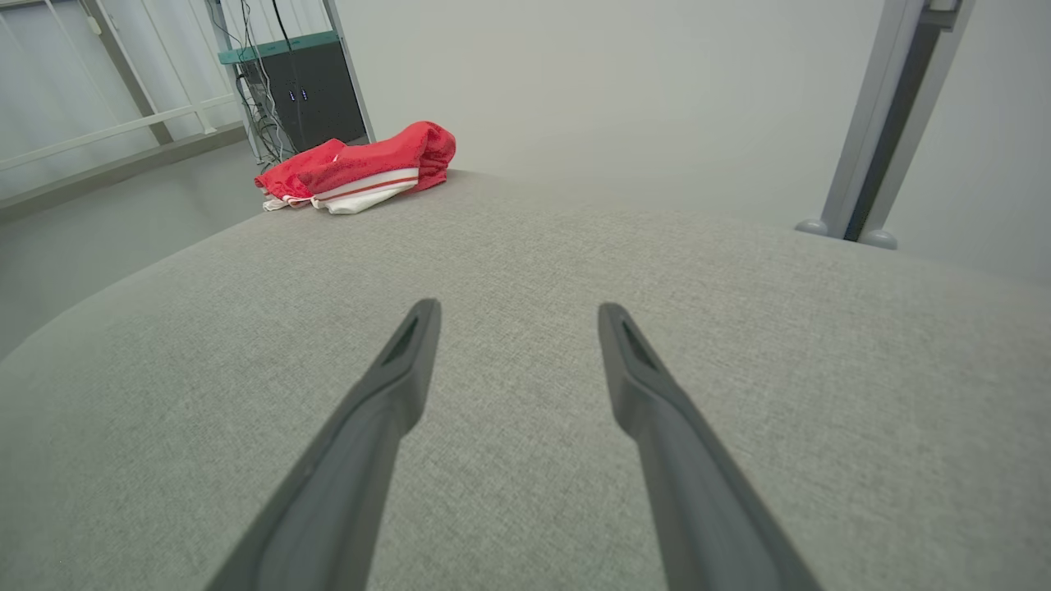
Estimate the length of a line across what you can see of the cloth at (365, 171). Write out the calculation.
Real size ≈ 22.3 cm
Edges: (264, 193), (454, 153)
Size in pixels = √((454 − 264)² + (193 − 153)²) = 194 px
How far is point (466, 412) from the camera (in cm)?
18.5
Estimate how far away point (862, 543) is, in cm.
12.3
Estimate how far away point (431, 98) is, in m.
0.85
